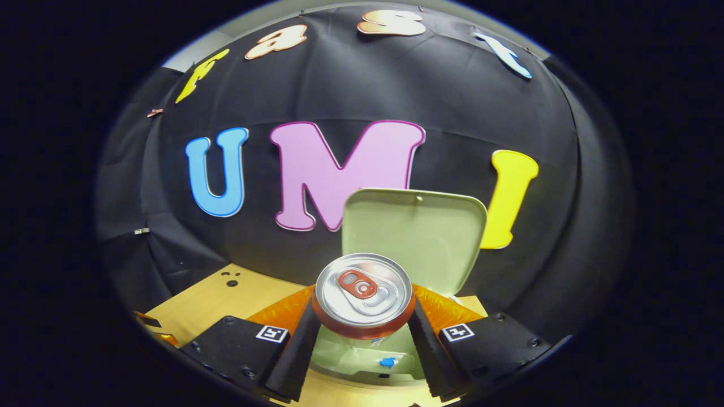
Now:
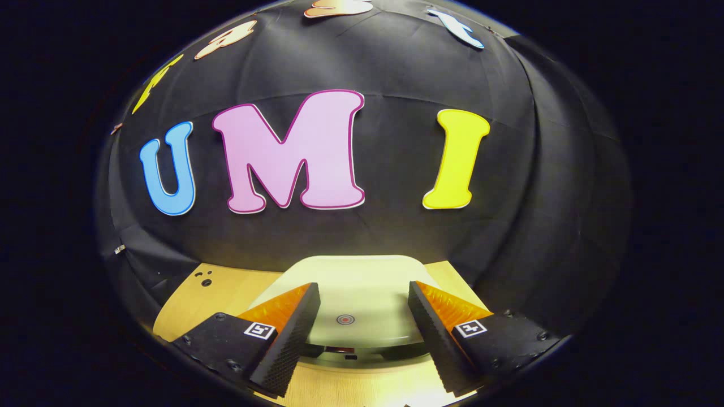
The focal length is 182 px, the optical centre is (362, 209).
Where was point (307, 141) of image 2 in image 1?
[367, 171]
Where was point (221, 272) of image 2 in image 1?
[250, 276]
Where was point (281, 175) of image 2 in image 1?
[336, 200]
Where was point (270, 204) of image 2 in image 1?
[319, 225]
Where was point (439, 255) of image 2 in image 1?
[469, 290]
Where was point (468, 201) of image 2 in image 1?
[508, 242]
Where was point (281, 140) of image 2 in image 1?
[341, 166]
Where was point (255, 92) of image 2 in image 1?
[316, 110]
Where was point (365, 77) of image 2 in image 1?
[426, 110]
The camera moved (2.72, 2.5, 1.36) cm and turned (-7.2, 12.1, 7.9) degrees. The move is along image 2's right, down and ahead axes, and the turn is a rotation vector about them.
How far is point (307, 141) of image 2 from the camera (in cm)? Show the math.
Same point in image 1: (367, 171)
Lens distortion: too large to triangulate
Estimated depth ≈ 33.3 cm
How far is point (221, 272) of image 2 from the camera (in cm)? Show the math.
Same point in image 1: (250, 276)
Lens distortion: too large to triangulate
Estimated depth ≈ 58.3 cm
